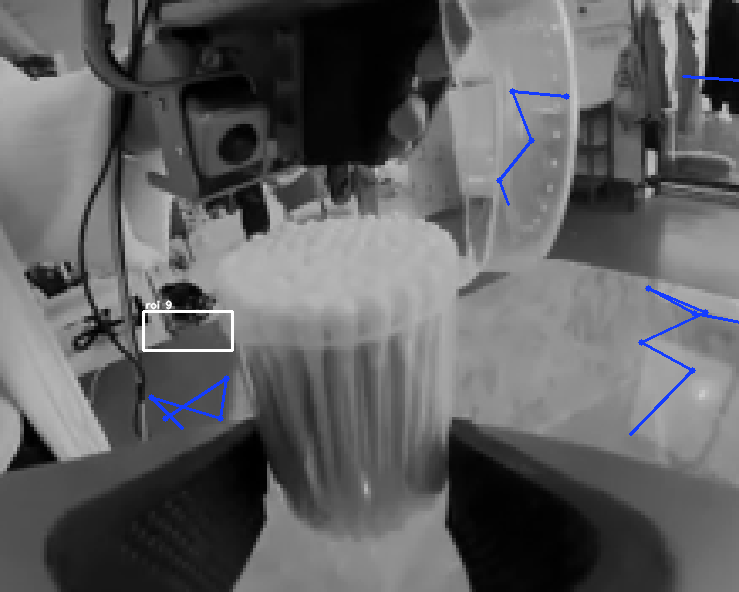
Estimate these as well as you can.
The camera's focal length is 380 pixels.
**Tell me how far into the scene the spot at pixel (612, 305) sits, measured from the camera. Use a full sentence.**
The spot at pixel (612, 305) has a depth from the camera of 0.4 meters.

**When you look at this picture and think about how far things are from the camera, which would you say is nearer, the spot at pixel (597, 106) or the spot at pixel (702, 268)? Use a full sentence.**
Looking at the spot at pixel (597, 106) and the spot at pixel (702, 268), the camera sits closer to the spot at pixel (702, 268).

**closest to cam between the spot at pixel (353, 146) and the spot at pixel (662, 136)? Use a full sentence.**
In the comparison between the spot at pixel (353, 146) and the spot at pixel (662, 136), the closer to the camera is the spot at pixel (353, 146).

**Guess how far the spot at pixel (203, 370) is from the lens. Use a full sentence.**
The picture puts the spot at pixel (203, 370) at a depth of 1.8 meters.

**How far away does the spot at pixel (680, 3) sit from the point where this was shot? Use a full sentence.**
The estimated depth of the spot at pixel (680, 3) from the camera is 1.5 meters.

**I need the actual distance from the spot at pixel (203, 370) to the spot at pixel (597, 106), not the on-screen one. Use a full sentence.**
The 3D distance between the spot at pixel (203, 370) and the spot at pixel (597, 106) comes to 3.0 meters.

